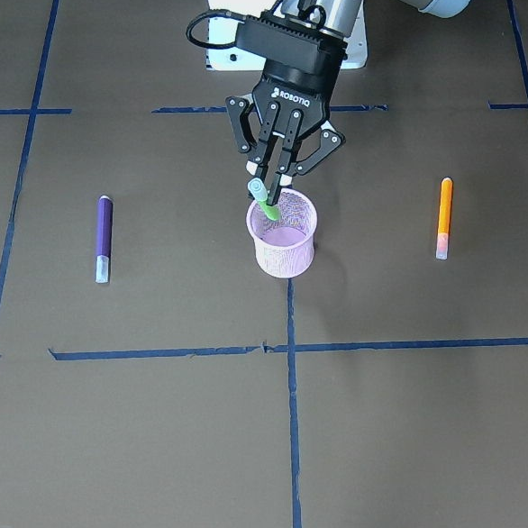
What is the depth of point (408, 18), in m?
1.079
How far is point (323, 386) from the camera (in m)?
0.815
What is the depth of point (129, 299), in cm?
85.2
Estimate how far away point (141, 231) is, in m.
0.894
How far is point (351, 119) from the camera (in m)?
0.998
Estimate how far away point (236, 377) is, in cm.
81.3
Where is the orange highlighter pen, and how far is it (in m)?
(443, 226), 0.916 m
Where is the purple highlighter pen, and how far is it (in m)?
(104, 204), 0.902 m
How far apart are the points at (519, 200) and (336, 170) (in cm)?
28.3
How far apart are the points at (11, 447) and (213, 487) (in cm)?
25.5
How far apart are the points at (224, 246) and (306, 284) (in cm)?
13.0
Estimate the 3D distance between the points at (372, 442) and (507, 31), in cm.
74.4
